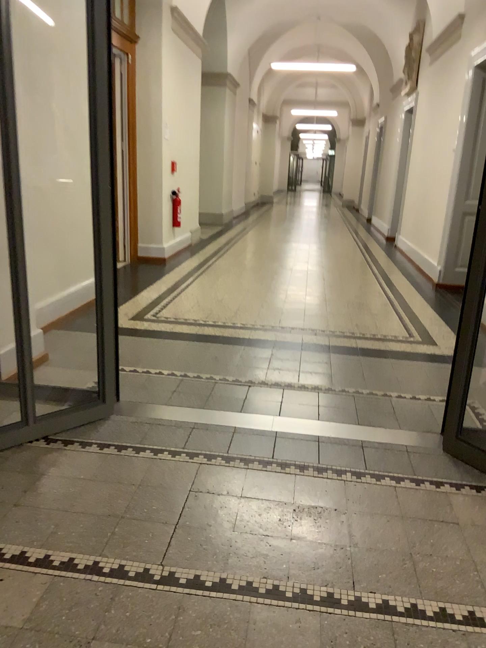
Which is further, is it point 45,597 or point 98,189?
point 98,189

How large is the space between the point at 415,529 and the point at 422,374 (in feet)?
5.37

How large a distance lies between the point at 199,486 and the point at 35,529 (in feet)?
2.02

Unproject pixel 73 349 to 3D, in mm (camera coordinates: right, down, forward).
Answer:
(-1029, 198, 3275)

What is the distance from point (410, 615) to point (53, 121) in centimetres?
370

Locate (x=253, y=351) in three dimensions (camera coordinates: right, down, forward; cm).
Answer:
(8, 24, 375)

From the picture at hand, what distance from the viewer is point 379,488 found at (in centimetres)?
216

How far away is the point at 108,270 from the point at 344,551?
153cm

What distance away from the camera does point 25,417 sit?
8.05 ft

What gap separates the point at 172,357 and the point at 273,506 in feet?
5.65

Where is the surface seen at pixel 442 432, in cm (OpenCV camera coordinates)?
(93, 54, 249)

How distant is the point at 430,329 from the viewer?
449cm

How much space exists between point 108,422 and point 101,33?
2.94 m

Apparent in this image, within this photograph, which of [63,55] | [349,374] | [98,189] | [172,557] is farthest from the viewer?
[63,55]

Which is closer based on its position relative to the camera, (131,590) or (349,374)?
(131,590)

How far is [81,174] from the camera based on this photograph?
14.0ft

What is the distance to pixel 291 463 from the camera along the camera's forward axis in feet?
7.63

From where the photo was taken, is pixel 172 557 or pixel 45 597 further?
pixel 172 557

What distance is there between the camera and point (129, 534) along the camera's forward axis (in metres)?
1.82

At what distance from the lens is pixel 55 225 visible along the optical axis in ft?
13.0

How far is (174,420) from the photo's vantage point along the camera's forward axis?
2664 millimetres

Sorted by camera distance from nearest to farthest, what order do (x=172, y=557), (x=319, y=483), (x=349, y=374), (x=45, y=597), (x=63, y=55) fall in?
(x=45, y=597) → (x=172, y=557) → (x=319, y=483) → (x=349, y=374) → (x=63, y=55)

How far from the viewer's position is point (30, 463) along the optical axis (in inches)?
87.7
